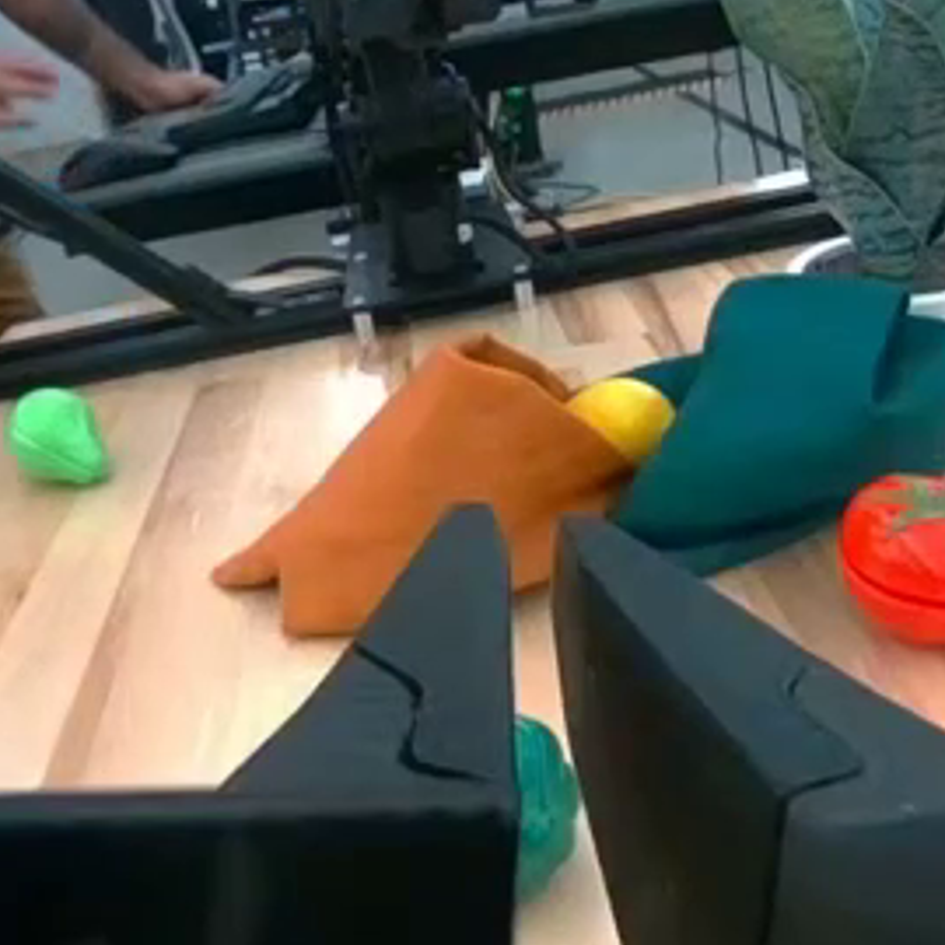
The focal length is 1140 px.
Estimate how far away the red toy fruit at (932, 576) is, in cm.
35.9
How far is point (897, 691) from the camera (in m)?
0.351
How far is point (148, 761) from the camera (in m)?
0.392
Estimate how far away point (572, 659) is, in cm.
9.1
